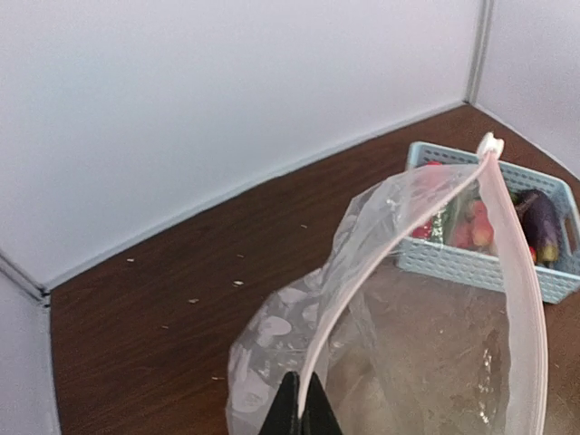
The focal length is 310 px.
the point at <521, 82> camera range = 572 mm
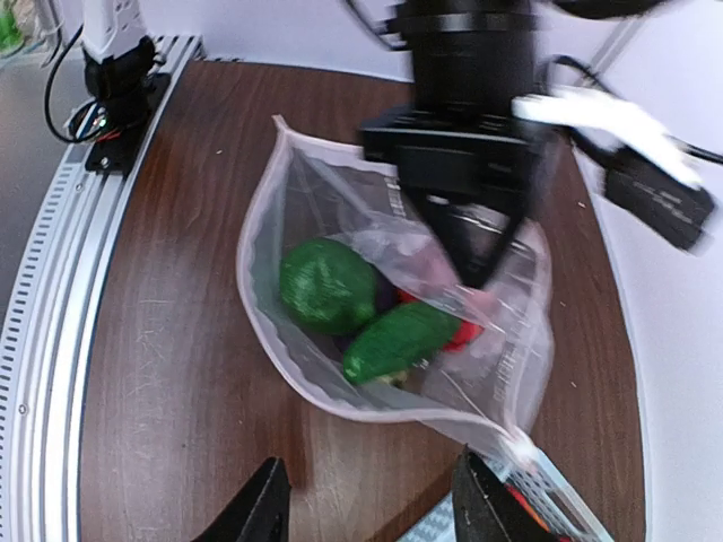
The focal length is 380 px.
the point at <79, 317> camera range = 327 mm
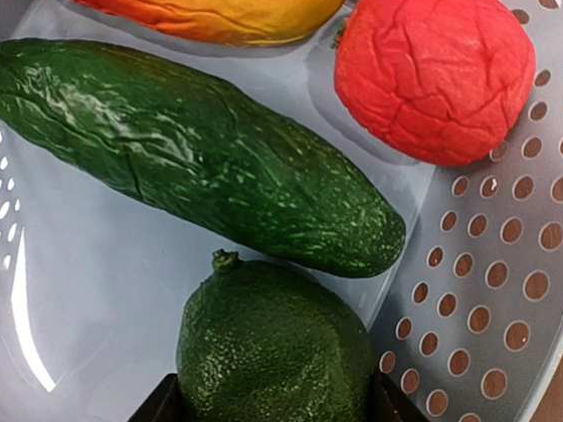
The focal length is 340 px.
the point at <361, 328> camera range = 93 mm
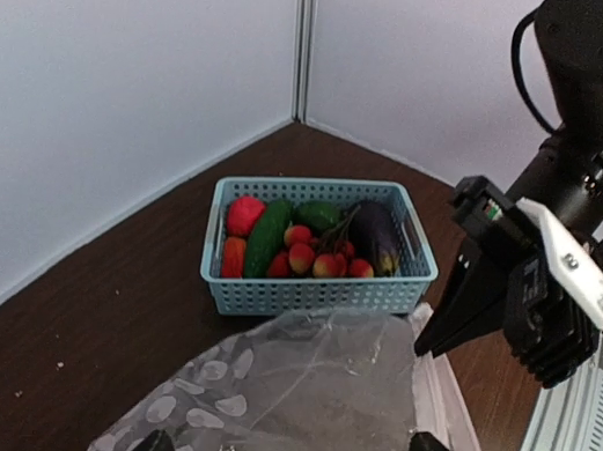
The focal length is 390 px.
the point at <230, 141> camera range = 836 mm
